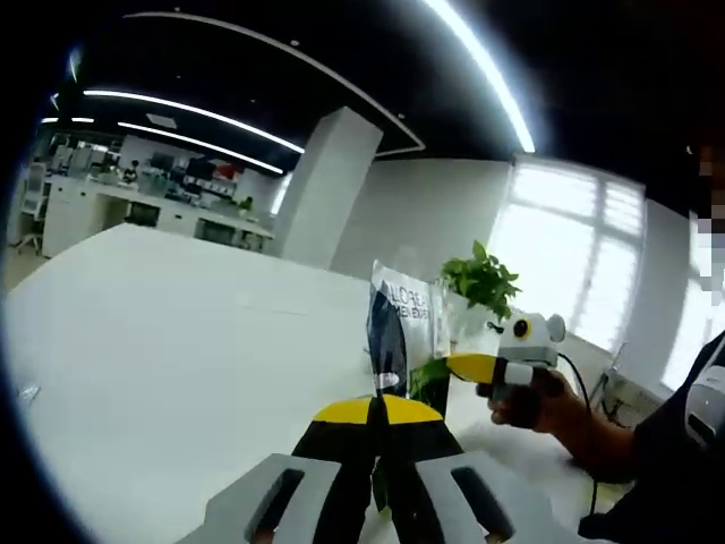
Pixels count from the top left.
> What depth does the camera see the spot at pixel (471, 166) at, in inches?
It's about 107.8 inches away.
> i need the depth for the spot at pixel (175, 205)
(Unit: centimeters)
I'd estimate 157.6 centimeters.
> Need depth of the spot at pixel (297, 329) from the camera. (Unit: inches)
Depth: 15.5 inches.
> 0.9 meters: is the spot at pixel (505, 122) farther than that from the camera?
yes
